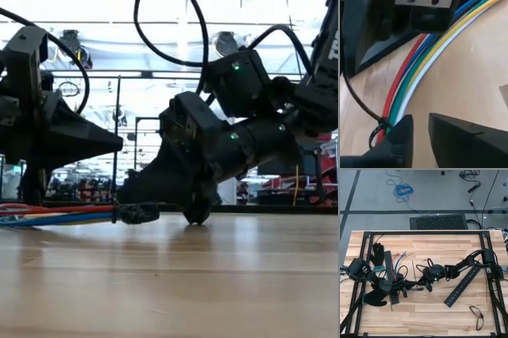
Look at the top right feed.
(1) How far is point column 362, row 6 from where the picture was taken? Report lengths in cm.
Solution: 9.6 centimetres
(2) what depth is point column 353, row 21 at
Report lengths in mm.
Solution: 95 millimetres
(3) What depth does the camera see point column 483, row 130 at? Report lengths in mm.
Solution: 65 millimetres
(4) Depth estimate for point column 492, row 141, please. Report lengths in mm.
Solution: 55 millimetres
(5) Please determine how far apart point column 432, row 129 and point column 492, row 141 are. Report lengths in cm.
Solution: 4.0 centimetres
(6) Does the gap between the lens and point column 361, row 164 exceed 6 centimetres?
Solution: no
